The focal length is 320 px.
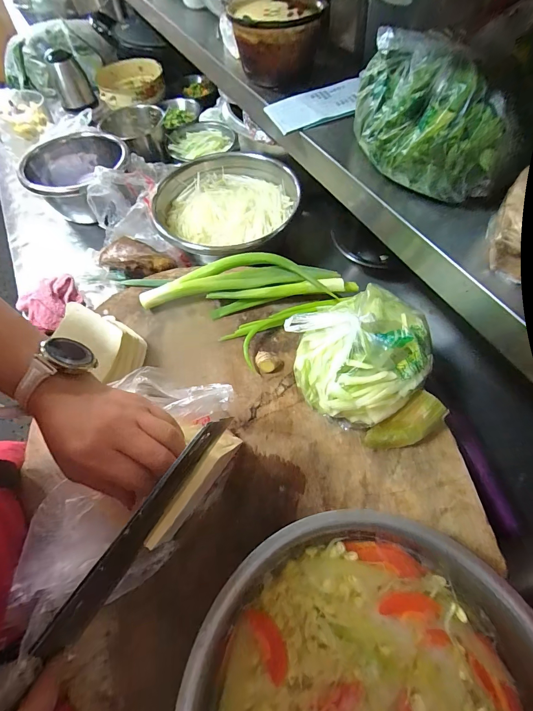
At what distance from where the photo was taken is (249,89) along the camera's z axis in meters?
0.535

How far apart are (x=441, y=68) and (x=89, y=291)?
0.540 m

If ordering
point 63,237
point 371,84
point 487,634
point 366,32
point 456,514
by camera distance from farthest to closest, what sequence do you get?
1. point 63,237
2. point 366,32
3. point 371,84
4. point 456,514
5. point 487,634

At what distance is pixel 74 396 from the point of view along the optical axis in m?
0.252

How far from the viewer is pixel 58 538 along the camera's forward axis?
0.256 meters

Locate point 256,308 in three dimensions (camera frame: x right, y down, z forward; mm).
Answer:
(-13, -64, 442)

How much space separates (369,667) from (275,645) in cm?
6.8

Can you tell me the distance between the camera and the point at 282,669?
0.754 feet

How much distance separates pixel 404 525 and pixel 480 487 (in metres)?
0.208

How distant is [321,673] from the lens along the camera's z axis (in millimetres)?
232

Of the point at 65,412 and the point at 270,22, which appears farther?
the point at 270,22

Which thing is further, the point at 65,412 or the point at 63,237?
the point at 63,237

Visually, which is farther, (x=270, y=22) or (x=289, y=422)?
(x=270, y=22)

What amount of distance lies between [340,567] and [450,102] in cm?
43.9

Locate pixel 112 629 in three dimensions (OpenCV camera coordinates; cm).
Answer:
(-13.5, 24.1, 28.3)

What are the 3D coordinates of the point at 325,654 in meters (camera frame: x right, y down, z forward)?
(0.044, 0.221, 0.238)

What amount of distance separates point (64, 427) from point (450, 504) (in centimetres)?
34.8

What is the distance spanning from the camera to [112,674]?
0.269 meters

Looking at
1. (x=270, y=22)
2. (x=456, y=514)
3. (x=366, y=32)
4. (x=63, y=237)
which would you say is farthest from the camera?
(x=63, y=237)

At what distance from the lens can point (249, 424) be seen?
1.199 ft

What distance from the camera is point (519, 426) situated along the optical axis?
46.3 cm

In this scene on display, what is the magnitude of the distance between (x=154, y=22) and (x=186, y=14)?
0.085 metres

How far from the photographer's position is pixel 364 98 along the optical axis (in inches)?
14.67
